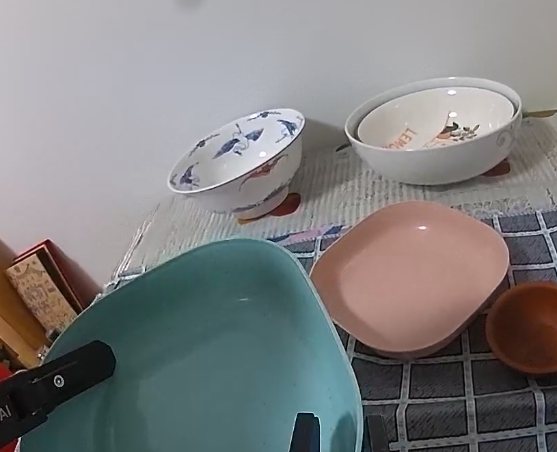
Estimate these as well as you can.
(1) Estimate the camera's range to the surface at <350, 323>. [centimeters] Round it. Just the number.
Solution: 31
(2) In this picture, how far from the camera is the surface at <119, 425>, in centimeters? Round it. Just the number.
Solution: 17
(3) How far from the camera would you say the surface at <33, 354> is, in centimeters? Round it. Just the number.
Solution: 86
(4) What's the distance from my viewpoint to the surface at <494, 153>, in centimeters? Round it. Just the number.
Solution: 37
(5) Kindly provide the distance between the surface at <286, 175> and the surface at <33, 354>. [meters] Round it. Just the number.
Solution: 0.79
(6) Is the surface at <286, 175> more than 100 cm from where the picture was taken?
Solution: Nope
